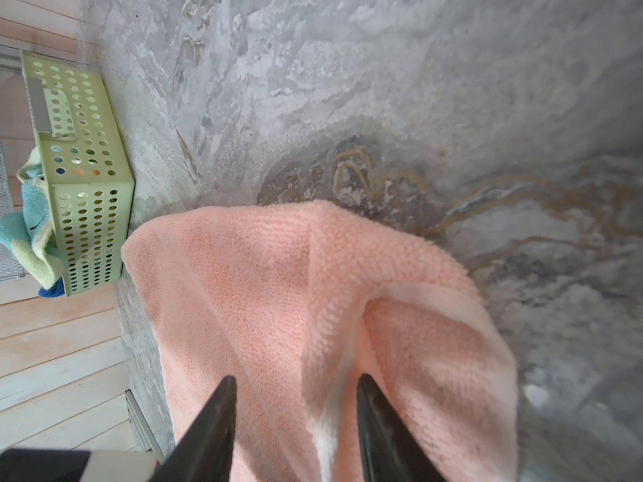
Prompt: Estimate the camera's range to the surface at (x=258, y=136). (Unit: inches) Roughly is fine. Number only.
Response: 6

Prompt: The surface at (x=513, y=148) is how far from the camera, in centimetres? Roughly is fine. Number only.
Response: 7

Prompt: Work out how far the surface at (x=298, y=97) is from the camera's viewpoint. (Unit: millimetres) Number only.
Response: 118

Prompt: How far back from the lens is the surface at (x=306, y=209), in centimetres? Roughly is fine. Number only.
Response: 11

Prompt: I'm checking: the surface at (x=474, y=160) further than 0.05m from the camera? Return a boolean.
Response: True

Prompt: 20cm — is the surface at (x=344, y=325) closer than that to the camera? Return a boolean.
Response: True

